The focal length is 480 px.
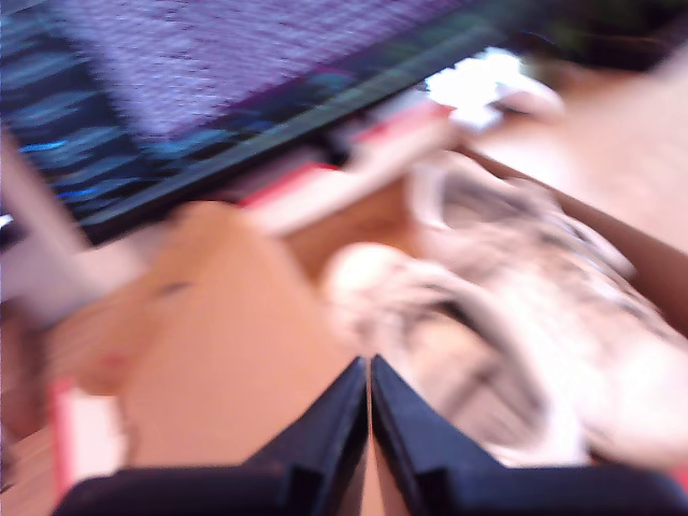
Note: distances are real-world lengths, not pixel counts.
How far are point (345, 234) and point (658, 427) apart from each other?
29.5 cm

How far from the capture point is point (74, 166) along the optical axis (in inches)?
15.75

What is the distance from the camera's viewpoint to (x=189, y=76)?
404 mm

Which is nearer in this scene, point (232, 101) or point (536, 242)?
point (536, 242)

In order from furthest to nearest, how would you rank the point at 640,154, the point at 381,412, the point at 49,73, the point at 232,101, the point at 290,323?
the point at 640,154, the point at 232,101, the point at 49,73, the point at 290,323, the point at 381,412

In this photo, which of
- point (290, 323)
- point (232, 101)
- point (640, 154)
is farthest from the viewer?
point (640, 154)

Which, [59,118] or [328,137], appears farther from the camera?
[328,137]

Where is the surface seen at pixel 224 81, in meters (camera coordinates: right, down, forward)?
(-0.112, -0.159, 0.416)

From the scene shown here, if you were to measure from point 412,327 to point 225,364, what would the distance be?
131 mm

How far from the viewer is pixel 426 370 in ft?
1.02

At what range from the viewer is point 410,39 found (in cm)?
46.6

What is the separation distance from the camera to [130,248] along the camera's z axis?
0.56 meters

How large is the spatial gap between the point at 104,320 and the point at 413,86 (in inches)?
16.45

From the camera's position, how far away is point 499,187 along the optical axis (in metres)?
0.39

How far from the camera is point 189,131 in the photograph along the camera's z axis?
42.2 centimetres

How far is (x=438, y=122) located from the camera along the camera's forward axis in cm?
44.7

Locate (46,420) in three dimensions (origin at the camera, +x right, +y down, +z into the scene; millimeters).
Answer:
(-277, 138, 438)

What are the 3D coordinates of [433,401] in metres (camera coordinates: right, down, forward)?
(0.047, 0.082, 0.297)

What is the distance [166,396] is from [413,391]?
0.31 m

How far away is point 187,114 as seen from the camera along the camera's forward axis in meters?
0.42

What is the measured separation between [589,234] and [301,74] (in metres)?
0.28

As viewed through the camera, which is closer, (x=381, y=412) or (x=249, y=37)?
(x=381, y=412)

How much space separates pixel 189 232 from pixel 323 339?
19.3 centimetres
